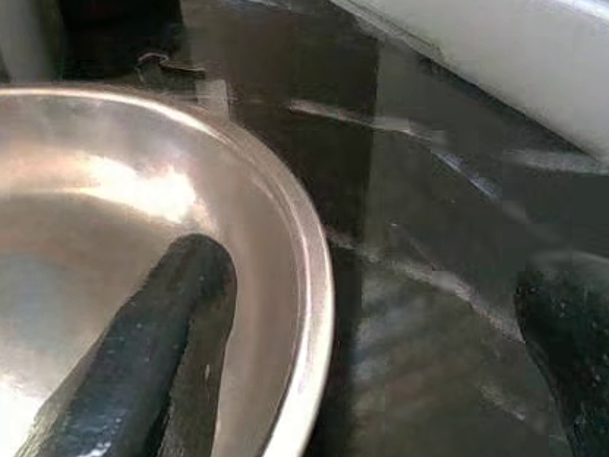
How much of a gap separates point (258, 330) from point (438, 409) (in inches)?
1.78

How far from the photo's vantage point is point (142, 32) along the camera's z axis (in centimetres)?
30.9

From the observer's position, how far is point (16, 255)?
0.171 m

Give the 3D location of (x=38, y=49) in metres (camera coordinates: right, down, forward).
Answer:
(-0.106, -0.072, 0.234)

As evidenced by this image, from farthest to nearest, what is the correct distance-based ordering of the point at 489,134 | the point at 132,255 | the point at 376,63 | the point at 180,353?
the point at 376,63 > the point at 489,134 > the point at 132,255 > the point at 180,353

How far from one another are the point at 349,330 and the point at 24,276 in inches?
3.65

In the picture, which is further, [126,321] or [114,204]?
[114,204]

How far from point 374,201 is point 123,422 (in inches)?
5.77

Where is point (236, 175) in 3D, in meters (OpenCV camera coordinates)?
(-0.018, -0.014, 0.160)

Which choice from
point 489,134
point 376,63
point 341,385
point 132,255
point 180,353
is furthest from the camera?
point 376,63

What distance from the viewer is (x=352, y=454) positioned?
4.91 inches

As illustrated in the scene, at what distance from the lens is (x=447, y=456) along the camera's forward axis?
12.5 cm

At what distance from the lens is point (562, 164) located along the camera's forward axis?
21.4 cm

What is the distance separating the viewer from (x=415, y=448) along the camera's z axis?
12.6 centimetres

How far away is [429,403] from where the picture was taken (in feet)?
0.443

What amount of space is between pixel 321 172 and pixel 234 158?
0.174 ft

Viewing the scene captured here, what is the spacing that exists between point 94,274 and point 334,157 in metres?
0.094

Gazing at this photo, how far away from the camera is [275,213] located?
0.143 metres

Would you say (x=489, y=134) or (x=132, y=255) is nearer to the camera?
(x=132, y=255)

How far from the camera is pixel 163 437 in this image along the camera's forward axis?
6.1 cm

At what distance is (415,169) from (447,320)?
0.234 feet

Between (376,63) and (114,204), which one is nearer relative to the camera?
(114,204)

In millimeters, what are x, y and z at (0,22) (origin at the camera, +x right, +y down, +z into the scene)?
(-112, -76, 215)
